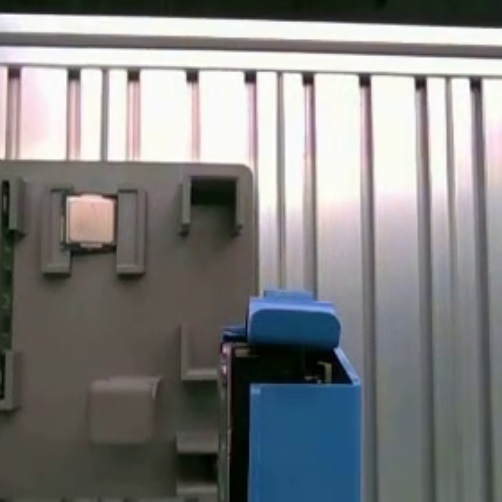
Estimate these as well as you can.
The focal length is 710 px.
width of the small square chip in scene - 3.1 cm
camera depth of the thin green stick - 44.7 cm
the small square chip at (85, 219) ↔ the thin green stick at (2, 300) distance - 7.3 cm
